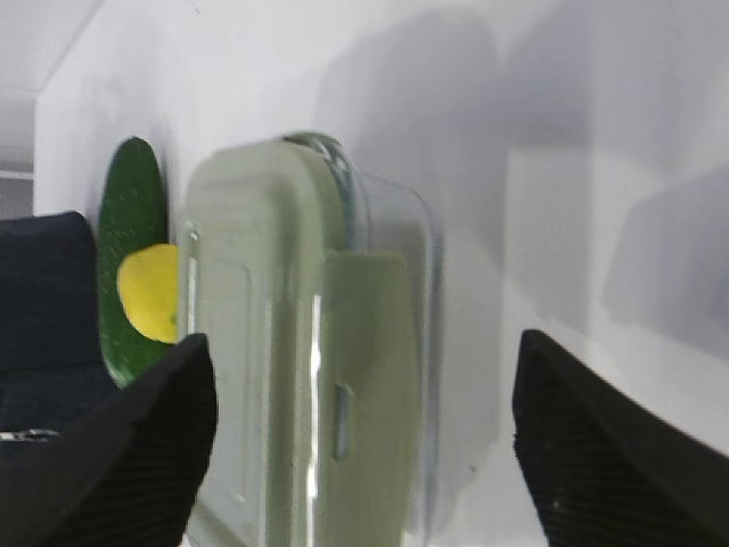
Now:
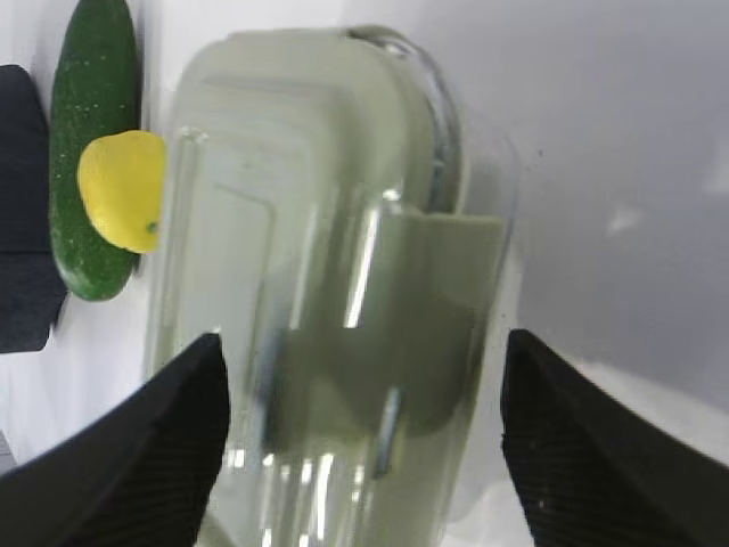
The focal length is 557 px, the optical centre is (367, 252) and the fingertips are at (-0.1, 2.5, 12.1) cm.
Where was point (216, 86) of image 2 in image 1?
[208, 189]
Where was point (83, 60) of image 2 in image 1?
[119, 196]
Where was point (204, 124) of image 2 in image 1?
[201, 218]
